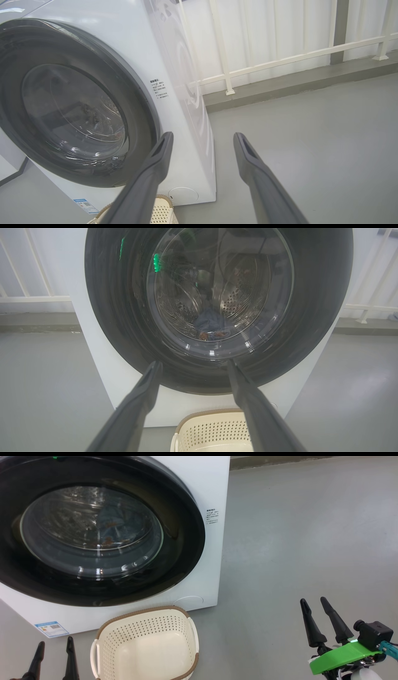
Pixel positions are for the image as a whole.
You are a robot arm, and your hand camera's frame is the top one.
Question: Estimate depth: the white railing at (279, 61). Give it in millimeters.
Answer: About 1214 millimeters.

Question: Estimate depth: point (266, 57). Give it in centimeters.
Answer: About 124 centimeters.

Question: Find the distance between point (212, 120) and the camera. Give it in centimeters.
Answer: About 119 centimeters.

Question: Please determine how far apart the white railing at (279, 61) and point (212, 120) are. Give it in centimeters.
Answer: About 72 centimeters.

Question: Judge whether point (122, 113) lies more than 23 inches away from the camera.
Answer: No.

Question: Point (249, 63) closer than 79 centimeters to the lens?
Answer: No.

